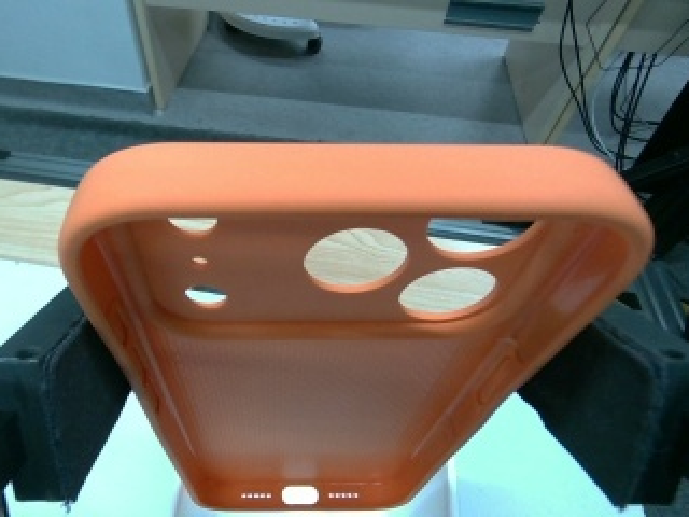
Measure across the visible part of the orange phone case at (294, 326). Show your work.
Actual span ≈ 7.1 cm
Edges: (95, 326), (584, 326)
Span in pixels = 584 − 95 = 489 px
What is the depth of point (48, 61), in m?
1.423
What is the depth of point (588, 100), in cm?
121.6
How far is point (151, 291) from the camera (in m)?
0.075
